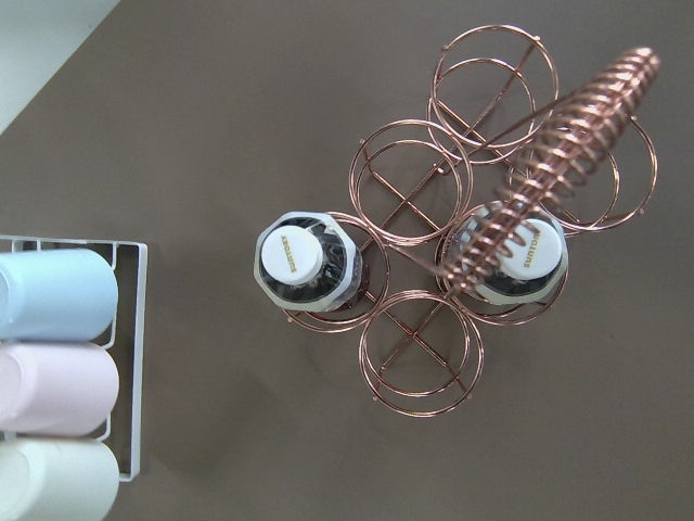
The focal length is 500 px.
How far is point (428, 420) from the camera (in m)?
0.481
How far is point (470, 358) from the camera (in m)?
0.475
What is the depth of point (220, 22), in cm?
49.9
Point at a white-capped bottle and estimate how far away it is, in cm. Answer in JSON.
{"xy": [309, 265], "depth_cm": 30.8}
